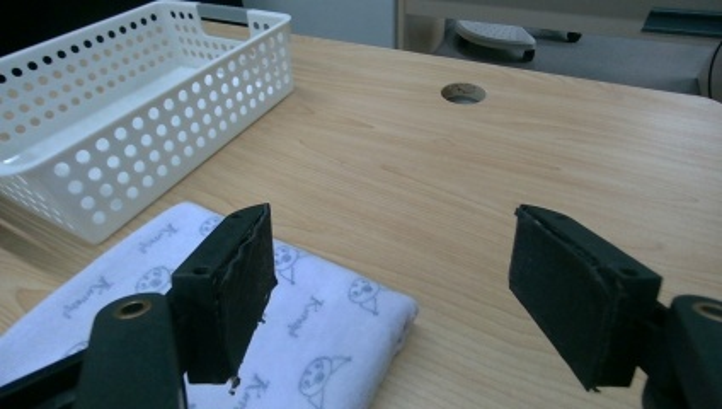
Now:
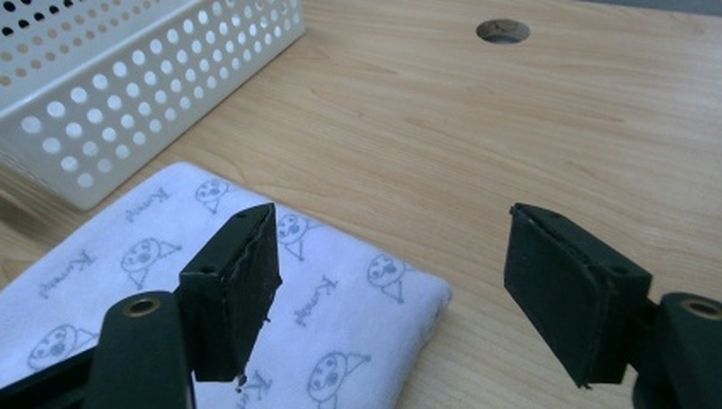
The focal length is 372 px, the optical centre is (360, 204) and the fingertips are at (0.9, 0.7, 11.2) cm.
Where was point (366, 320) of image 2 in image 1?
[348, 329]
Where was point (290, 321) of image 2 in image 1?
[283, 333]
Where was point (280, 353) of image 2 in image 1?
[275, 359]
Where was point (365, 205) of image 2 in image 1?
[346, 239]
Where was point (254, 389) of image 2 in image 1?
[254, 389]
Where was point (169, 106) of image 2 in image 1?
[175, 153]
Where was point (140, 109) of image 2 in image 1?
[151, 156]
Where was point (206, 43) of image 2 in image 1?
[210, 100]
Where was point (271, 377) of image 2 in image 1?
[268, 379]
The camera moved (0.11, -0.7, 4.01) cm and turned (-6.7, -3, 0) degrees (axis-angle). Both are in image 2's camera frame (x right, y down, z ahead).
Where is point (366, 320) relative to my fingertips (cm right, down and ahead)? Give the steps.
In image 1: (348, 329)
Lens distortion: small
Corrected for the turn = (348, 329) rotated by (6.7, 3, 0) degrees = (368, 282)
Disparity in y = 282 - 320 = -38 px
Pixels from centre = 282 - 204 = 78 px
Depth = (focal length * move down - pixels from centre * move ahead) / disparity = (372 * (-0.7) - 78 * 4.01) / (-38) = (-260.4 - 312.78) / (-38) = -573.18 / (-38) = 15.1 cm
Right of the camera = (x - centre x) * depth / focal length = (366 - 360) * 15.1 / 372 = 0.2 cm
Down from the camera = (y - centre y) * depth / focal length = (320 - 204) * 15.1 / 372 = 4.7 cm
Offset = (right, down, depth) - fingertips = (0.2, 4.7, 15.1) - (0.9, 0.7, 11.2) = (-0.7, 4.0, 3.9) cm
Between the fingers? no
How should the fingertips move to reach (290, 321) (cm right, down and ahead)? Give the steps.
In image 1: (283, 333)
Lens distortion: small
Corrected for the turn = (283, 333) rotated by (6.7, 3, 0) degrees = (305, 285)
Disparity in y = 285 - 321 = -36 px
Pixels from centre = 285 - 204 = 81 px
Depth = (focal length * move down - pixels from centre * move ahead) / disparity = (372 * (-0.7) - 81 * 4.01) / (-36) = (-260.4 - 324.81) / (-36) = -585.21 / (-36) = 16.3 cm
Right of the camera = (x - centre x) * depth / focal length = (290 - 360) * 16.3 / 372 = -3.1 cm
Down from the camera = (y - centre y) * depth / focal length = (321 - 204) * 16.3 / 372 = 5.1 cm
Offset = (right, down, depth) - fingertips = (-3.1, 5.1, 16.3) - (0.9, 0.7, 11.2) = (-4.0, 4.4, 5.1) cm
Between the fingers? no
